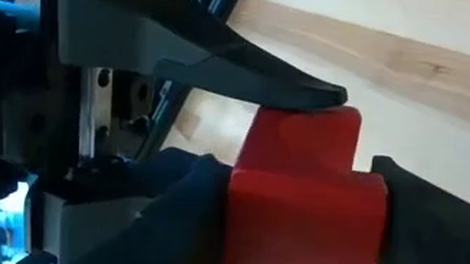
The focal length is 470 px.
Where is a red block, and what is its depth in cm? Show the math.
Position in the image: (305, 205)
Edge pixels: (229, 197), (384, 221)
Span in pixels = √((384 − 229)² + (221 − 197)²) = 157 px
True span ≈ 2.9 cm
Distance = focal length × true span / span in pixels = 470 × 2.9 / 157 = 8.7 cm
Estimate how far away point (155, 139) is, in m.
0.565
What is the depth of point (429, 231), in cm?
7.4
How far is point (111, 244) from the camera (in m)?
0.066
